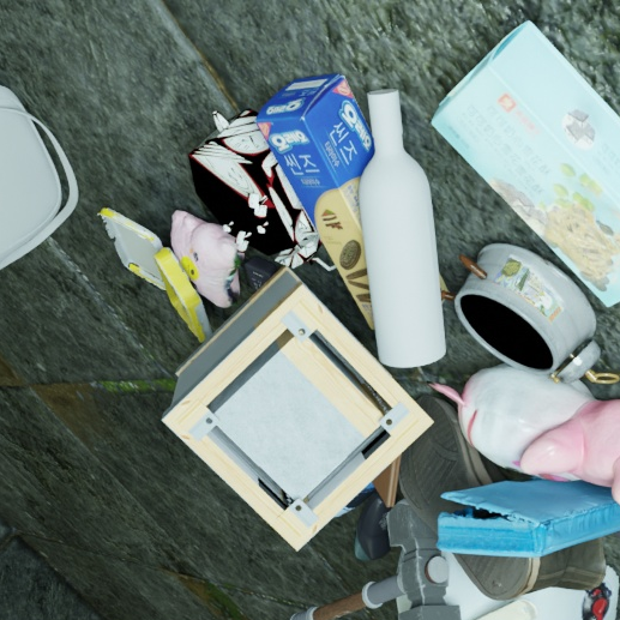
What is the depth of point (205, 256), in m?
1.024
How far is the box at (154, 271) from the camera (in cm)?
110.5
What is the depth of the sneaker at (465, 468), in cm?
100.7
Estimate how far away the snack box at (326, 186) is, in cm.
84.7
